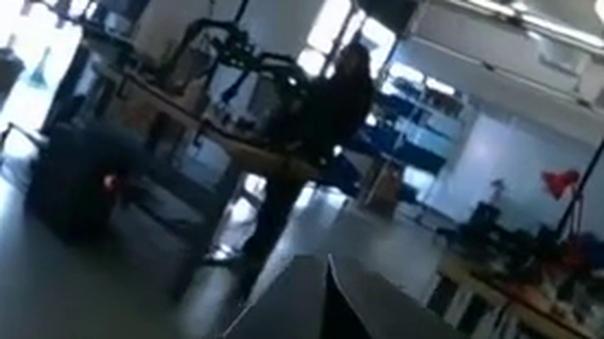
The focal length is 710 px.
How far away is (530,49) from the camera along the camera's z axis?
536.0 centimetres

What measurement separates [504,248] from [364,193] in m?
2.398

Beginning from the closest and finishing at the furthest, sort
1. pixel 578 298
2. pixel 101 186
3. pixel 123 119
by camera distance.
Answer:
1. pixel 578 298
2. pixel 101 186
3. pixel 123 119

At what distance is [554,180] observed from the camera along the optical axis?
281.3 cm

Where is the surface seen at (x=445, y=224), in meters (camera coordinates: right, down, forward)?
(1.062, 0.405, 5.357)

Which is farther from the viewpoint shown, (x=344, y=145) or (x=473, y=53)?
(x=473, y=53)

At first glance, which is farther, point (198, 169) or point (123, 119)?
point (123, 119)

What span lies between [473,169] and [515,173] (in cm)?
29.8

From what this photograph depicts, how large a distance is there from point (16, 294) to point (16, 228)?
0.717 m

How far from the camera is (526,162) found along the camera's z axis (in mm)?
5283

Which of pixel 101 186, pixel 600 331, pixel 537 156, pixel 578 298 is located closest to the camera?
pixel 600 331

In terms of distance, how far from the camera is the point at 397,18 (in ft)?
17.706

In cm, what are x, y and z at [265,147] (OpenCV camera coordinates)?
(-18.8, -11.3, 366.3)

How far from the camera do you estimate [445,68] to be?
5418mm

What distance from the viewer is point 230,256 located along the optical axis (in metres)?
3.813

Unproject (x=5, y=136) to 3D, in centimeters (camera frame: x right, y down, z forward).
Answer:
(-180.4, -20.0, 425.2)

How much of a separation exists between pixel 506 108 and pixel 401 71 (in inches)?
32.43

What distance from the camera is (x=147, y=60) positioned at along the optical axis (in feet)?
13.213

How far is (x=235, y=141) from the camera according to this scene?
3.512 meters

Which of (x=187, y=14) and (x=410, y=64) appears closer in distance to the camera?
(x=187, y=14)

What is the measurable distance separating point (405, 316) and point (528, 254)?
10.056 feet

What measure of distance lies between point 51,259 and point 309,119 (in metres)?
1.551

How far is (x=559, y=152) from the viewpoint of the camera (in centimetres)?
526.7
